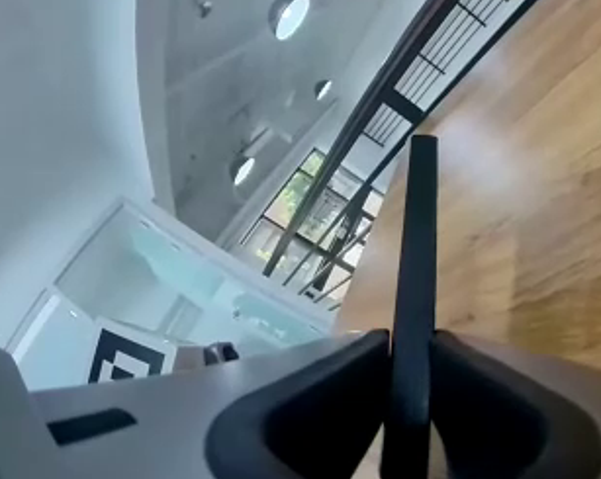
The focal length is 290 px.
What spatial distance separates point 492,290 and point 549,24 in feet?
1.614

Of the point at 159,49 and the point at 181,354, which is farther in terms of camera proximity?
the point at 159,49

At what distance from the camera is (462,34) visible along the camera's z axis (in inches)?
162.38

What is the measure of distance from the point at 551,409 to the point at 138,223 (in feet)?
9.997

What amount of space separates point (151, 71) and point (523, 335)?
202.0cm

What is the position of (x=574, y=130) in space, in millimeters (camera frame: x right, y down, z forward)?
(243, -95, 177)

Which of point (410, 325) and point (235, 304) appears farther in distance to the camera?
point (235, 304)

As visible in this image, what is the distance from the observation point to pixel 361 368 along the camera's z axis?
0.096m

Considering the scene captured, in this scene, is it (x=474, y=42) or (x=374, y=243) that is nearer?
(x=374, y=243)

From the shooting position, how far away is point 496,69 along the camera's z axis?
43.8 centimetres

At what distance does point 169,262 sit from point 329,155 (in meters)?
2.292

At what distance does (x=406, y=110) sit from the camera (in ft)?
3.169

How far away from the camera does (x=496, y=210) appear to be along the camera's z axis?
0.832ft

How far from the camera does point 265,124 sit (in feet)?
17.574

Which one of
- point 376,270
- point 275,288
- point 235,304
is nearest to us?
point 376,270

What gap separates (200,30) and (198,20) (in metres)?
0.145

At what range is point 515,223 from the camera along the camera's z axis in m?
0.215

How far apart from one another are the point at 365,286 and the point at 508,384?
479 millimetres

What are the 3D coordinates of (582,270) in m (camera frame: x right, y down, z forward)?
(0.171, 0.028, 0.130)

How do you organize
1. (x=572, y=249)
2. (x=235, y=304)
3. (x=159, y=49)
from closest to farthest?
(x=572, y=249)
(x=159, y=49)
(x=235, y=304)

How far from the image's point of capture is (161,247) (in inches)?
110.41

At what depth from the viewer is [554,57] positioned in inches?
9.76

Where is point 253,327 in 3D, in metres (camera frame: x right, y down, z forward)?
(-0.539, 0.973, 3.432)
